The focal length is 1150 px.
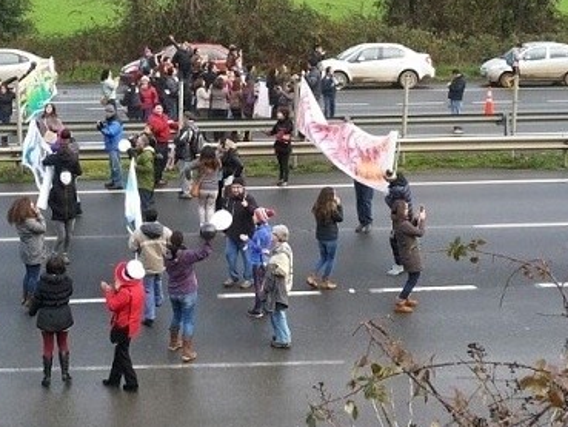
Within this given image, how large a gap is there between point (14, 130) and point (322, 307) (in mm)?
9936

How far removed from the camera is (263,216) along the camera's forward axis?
13451 mm

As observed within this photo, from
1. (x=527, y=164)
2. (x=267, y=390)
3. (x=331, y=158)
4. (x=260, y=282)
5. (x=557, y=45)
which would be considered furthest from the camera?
(x=557, y=45)

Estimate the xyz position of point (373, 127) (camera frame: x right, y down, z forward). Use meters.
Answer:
(1.90, -1.85, 24.71)

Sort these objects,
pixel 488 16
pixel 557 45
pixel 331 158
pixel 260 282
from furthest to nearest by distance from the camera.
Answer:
pixel 488 16
pixel 557 45
pixel 331 158
pixel 260 282

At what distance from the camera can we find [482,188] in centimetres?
2030

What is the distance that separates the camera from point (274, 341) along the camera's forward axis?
40.6 ft

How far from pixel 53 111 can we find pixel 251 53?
19.6m

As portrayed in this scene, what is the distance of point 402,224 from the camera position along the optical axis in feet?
43.9

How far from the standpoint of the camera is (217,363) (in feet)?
39.2

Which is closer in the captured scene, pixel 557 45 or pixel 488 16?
pixel 557 45

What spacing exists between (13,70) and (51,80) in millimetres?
10082

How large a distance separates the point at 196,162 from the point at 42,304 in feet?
24.5

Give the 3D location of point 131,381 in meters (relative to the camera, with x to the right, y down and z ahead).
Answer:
(-1.47, 1.62, 11.12)

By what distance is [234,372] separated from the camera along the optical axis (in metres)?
11.7

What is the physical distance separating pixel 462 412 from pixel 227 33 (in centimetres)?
3284

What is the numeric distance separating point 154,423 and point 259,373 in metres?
1.55

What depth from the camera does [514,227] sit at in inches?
693

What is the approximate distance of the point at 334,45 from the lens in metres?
38.7

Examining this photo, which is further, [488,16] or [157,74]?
[488,16]

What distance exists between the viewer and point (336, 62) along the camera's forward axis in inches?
1340

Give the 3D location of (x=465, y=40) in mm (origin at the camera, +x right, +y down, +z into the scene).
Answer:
(6328, -6028, 40456)

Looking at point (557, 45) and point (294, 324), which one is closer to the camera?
point (294, 324)
